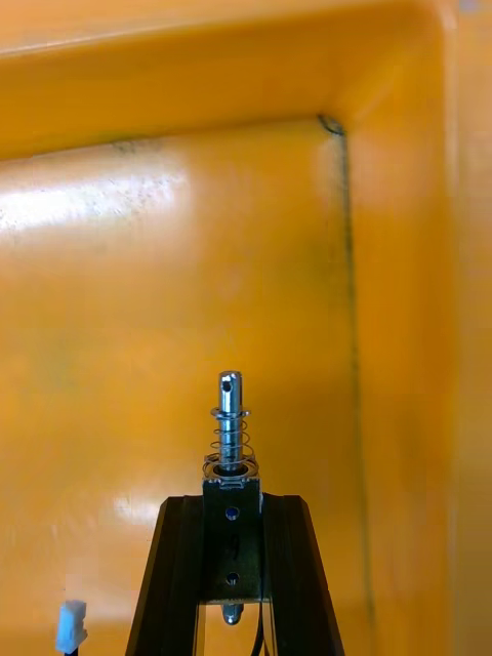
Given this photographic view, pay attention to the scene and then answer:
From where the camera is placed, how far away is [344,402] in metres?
0.168

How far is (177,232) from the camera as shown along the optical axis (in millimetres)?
155

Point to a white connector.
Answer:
(71, 625)

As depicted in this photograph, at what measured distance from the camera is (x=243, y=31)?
8.3cm

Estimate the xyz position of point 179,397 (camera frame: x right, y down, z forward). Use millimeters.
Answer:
(-24, 33, 168)

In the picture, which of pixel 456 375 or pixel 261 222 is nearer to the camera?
pixel 456 375

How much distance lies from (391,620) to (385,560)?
0.090 ft

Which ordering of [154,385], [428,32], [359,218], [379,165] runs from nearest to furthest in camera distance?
[428,32] < [379,165] < [359,218] < [154,385]

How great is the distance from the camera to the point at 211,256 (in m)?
0.156

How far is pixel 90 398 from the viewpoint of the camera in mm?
169

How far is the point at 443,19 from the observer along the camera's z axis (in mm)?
81

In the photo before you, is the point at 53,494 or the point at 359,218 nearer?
the point at 359,218

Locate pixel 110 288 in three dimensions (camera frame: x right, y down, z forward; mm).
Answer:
(-50, -12, 159)

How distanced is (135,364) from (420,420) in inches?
4.23

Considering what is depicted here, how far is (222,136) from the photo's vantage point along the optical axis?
14.7 centimetres

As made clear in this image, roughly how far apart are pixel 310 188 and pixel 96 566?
0.194 meters

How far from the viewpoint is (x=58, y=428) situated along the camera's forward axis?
17.3 centimetres

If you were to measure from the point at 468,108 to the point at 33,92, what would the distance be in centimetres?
10.2
